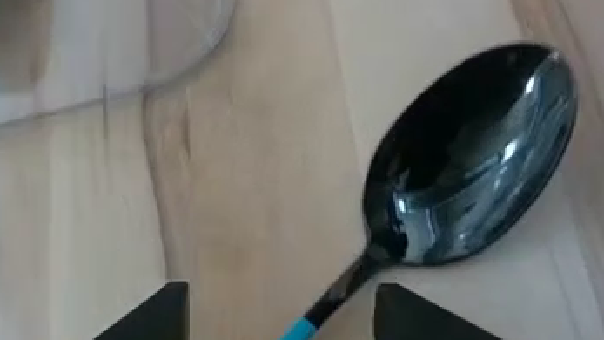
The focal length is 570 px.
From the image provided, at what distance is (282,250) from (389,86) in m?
0.05

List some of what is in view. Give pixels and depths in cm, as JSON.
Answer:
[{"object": "teal-handled spoon", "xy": [436, 220], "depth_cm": 12.5}]

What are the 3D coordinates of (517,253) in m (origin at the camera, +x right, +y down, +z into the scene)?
(0.047, 0.019, 0.130)

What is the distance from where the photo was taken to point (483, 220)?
0.12 meters

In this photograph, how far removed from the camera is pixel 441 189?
12.5 centimetres

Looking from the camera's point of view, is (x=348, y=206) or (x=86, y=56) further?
(x=86, y=56)

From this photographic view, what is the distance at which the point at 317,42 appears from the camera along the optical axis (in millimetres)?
157

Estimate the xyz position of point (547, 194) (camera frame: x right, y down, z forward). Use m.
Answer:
(0.054, 0.006, 0.134)

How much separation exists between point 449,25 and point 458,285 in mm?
66

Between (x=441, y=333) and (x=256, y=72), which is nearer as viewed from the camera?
(x=441, y=333)

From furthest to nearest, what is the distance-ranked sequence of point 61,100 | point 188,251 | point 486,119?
1. point 61,100
2. point 188,251
3. point 486,119

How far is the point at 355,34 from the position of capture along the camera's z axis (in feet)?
0.51

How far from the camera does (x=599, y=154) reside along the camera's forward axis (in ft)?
0.44

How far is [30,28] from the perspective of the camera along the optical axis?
178 mm

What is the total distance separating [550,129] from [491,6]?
46mm

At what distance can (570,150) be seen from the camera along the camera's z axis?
136mm

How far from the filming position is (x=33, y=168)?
0.16 metres
